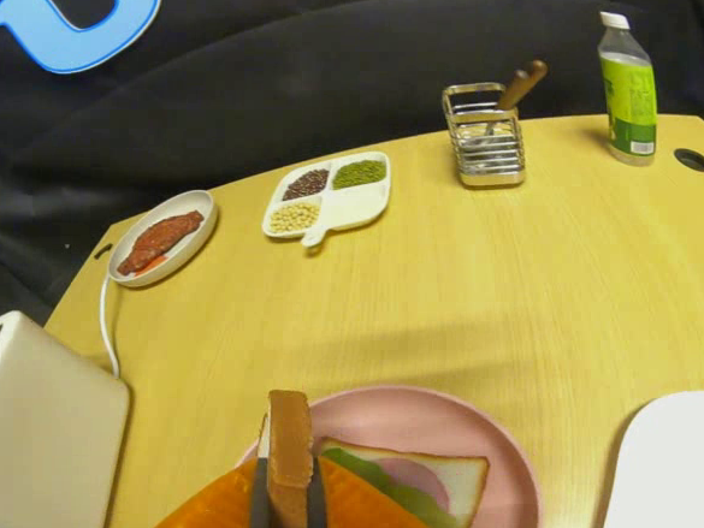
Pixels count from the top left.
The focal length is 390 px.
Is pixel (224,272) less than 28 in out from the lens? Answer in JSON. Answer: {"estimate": true}
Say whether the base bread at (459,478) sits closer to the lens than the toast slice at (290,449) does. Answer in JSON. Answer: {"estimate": false}
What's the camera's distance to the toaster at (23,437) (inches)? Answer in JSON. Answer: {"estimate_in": 7.4}
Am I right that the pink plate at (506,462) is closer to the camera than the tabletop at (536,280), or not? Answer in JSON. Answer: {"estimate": true}
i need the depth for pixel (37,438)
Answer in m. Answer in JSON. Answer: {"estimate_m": 0.201}
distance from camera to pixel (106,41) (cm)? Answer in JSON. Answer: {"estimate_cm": 45.5}
